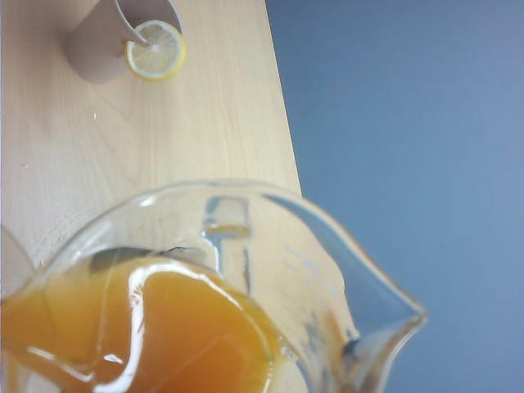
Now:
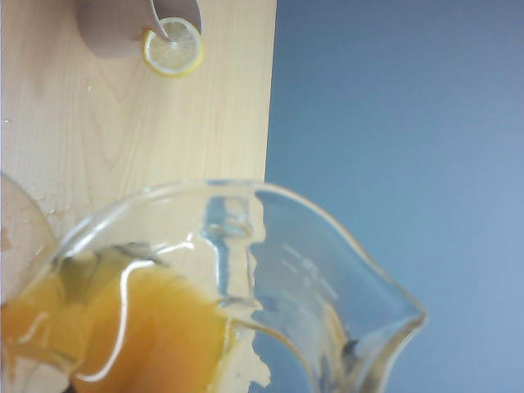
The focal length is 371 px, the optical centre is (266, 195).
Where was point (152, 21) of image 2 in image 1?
[127, 31]
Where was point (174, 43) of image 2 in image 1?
[155, 46]
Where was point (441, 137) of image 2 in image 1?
[467, 62]
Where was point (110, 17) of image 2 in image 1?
[92, 41]
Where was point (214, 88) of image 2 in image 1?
[218, 83]
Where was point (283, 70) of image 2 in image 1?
[285, 46]
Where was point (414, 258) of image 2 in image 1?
[470, 197]
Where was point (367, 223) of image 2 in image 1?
[410, 174]
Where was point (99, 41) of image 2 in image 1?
[90, 67]
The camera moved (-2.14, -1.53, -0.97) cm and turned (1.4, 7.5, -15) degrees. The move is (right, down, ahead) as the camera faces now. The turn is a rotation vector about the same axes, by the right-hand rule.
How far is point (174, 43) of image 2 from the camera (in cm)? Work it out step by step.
Match in image 1: (155, 46)
Lens distortion: small
Corrected for the turn = (155, 46) rotated by (-1.4, -7.5, 15) degrees = (145, 20)
Disparity in x = 145 − 174 = -29 px
Pixels from centre = 145 − 266 = -121 px
Depth = (focal length × move right − pixels from centre × move ahead) / disparity = (371 × (-2.14) − (-121) × (-0.97)) / (-29) = (-793.94 − 117.37) / (-29) = -911.31 / (-29) = 31.4 cm
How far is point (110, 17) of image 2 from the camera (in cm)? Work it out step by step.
Match in image 1: (92, 41)
Lens distortion: small
Corrected for the turn = (92, 41) rotated by (-1.4, -7.5, 15) degrees = (80, -6)
Disparity in x = 80 − 110 = -30 px
Pixels from centre = 80 − 266 = -186 px
Depth = (focal length × move right − pixels from centre × move ahead) / disparity = (371 × (-2.14) − (-186) × (-0.97)) / (-30) = (-793.94 − 180.42) / (-30) = -974.36 / (-30) = 32.5 cm
